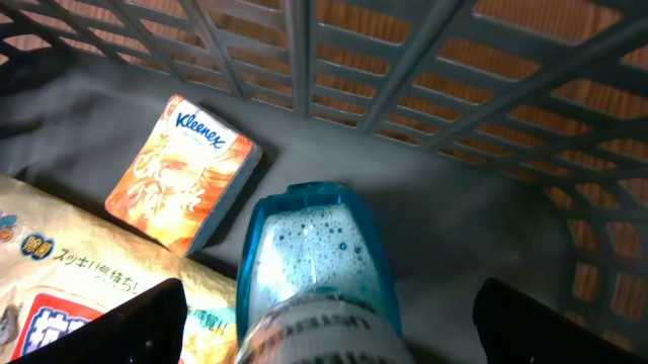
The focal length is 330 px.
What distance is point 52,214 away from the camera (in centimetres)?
17.6

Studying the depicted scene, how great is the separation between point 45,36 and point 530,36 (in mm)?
221

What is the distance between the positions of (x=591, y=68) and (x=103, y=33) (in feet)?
0.611

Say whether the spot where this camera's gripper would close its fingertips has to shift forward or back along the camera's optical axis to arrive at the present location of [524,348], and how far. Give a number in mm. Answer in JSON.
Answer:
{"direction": "back", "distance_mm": 26}

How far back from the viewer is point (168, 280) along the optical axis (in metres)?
0.092

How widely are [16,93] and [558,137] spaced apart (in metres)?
0.283

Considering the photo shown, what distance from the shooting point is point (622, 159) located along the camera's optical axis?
4.85 inches

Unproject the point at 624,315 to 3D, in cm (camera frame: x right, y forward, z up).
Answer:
(14.5, 15.8, -6.5)

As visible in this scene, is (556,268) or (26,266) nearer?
(26,266)

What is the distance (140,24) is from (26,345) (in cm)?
16.7

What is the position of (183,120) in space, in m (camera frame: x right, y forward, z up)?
(-0.076, 0.174, 0.033)

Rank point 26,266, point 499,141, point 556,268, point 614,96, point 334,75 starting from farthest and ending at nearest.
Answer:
point 556,268, point 26,266, point 499,141, point 334,75, point 614,96

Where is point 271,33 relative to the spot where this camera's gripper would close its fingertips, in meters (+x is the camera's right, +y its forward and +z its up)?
(-0.017, 0.011, 0.082)

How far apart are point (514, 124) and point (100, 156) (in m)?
0.222

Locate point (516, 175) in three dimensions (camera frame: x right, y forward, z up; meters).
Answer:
(0.106, 0.182, 0.004)

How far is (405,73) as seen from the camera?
0.107 m

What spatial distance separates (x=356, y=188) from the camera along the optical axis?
199 mm

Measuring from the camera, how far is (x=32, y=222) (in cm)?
17.4

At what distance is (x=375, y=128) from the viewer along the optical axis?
0.176m

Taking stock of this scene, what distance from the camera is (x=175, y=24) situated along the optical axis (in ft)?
0.395

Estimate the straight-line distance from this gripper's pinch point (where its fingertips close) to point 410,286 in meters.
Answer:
0.120

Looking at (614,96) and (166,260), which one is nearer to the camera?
(614,96)

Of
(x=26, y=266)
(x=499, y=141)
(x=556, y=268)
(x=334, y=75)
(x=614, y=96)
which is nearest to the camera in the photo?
(x=614, y=96)

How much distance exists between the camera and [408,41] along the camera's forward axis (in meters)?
0.089

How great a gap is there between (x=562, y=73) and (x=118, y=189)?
0.198 meters

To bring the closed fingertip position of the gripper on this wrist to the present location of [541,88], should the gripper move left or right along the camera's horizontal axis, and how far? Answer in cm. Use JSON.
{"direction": "right", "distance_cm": 6.4}

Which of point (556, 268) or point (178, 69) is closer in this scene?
point (178, 69)
